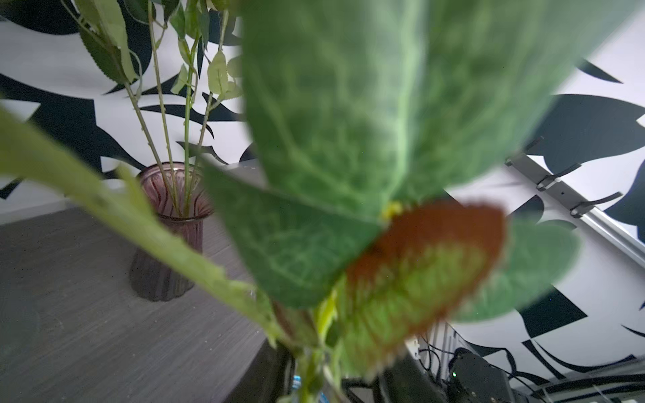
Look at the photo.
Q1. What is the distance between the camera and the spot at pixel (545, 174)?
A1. About 46.7 centimeters

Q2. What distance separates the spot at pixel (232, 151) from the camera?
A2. About 68.5 centimeters

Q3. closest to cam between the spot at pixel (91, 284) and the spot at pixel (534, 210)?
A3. The spot at pixel (91, 284)

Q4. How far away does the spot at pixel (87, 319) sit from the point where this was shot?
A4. About 32.3 centimeters

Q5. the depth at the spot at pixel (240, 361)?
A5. About 37.8 centimeters

